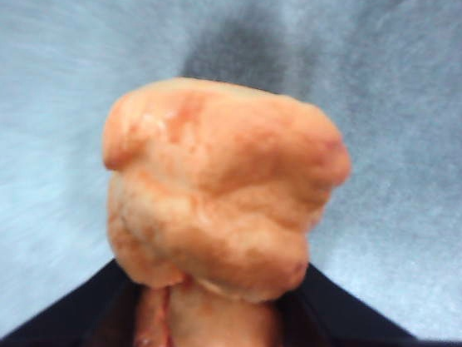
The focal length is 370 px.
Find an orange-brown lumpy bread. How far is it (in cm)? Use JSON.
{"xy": [228, 169], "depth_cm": 7.0}
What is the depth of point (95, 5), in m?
0.129
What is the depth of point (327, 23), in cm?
12.5
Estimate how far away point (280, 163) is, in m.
0.072
